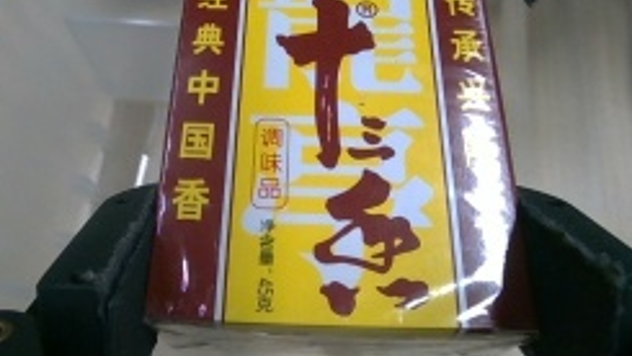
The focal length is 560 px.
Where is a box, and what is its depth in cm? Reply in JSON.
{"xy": [336, 241], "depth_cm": 8.6}
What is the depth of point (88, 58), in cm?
23.3
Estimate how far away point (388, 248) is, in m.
0.09
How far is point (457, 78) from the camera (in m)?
0.10
